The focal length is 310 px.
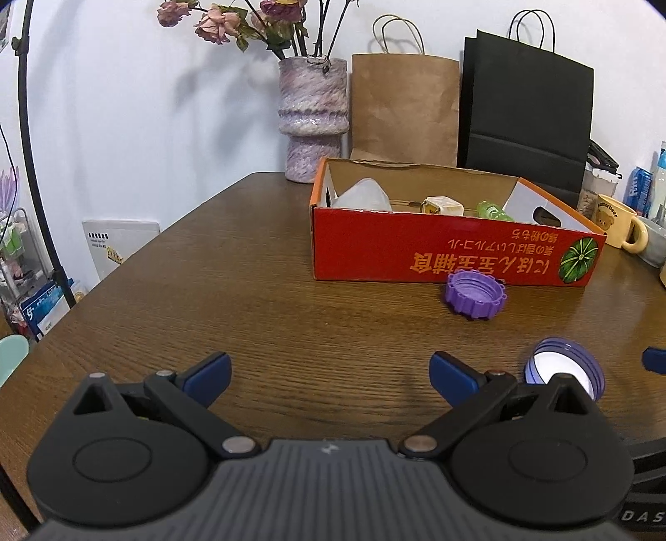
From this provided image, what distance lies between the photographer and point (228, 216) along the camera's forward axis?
1.402 ft

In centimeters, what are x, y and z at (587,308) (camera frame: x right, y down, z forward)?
(27.7, 3.3, 25.0)

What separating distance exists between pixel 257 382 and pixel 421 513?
16.1 cm

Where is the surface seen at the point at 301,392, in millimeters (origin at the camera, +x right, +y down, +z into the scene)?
(-18, 70, 181)

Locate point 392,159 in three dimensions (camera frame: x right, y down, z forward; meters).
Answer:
(0.117, -0.226, 0.553)

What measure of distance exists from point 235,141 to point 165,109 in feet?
0.772

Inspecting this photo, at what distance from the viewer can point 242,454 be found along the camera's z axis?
0.186 ft

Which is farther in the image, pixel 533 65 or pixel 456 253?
pixel 533 65

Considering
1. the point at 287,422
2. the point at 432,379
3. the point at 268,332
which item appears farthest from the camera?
the point at 268,332

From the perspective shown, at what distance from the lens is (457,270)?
27.1 centimetres

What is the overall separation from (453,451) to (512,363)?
0.173 metres

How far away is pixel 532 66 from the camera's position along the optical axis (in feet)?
1.201

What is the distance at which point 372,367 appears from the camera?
19.9cm

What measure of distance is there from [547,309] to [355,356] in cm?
20.0

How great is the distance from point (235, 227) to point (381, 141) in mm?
333

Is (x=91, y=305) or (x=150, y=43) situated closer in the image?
(x=91, y=305)

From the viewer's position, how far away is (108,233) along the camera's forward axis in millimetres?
875

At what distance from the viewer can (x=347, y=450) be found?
0.059 metres

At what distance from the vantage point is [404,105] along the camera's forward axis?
0.501 metres

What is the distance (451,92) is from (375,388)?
1.768 feet

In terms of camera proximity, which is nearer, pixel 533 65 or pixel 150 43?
pixel 533 65

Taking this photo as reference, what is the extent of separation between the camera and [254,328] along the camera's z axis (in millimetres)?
230

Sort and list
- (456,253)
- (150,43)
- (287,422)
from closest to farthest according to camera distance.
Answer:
1. (287,422)
2. (456,253)
3. (150,43)
